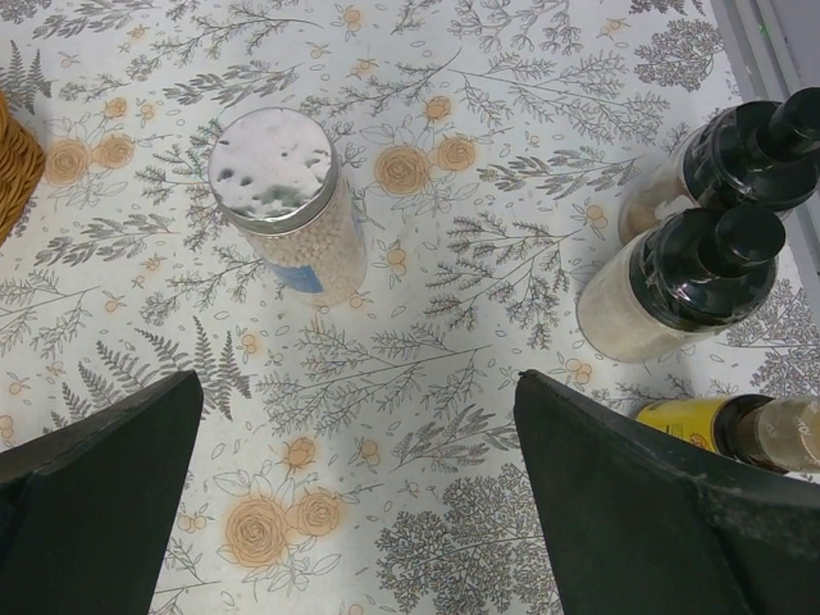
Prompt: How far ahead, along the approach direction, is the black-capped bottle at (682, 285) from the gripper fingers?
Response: approximately 3.5 inches

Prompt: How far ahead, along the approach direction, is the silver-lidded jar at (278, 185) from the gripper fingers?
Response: approximately 4.5 inches

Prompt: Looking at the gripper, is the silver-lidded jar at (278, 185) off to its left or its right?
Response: left

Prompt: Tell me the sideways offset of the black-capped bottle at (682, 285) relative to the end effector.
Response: right: 5.8 inches

